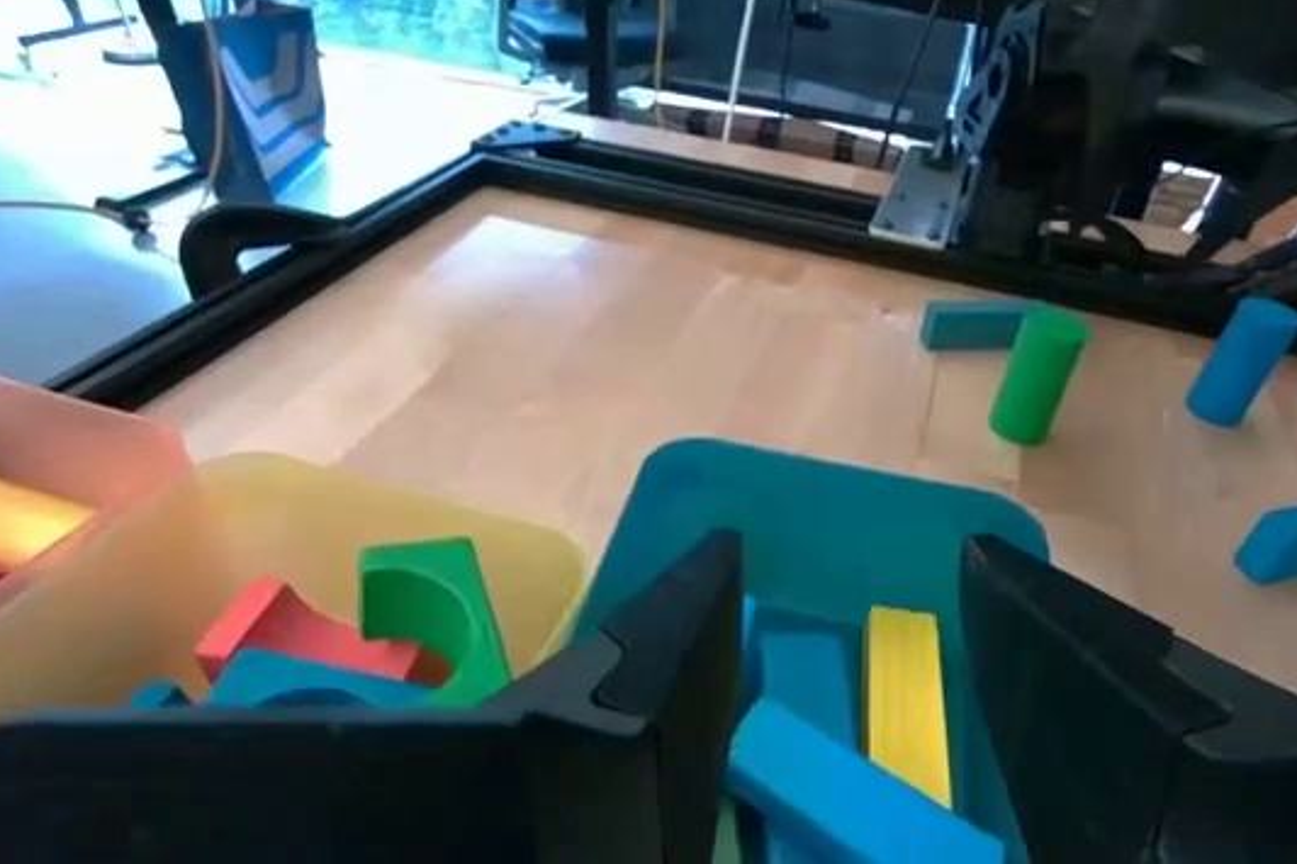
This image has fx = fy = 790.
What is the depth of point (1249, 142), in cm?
67.2
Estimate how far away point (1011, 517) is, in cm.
24.8
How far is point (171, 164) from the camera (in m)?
2.527
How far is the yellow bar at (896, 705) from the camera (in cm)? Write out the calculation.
Physical span ≈ 2.5 cm
Endpoints: (865, 705), (942, 705)
Span in the image = 942 - 865 = 77 px
Depth = focal length · physical span / span in the image = 790 · 2.5 / 77 = 25.6 cm
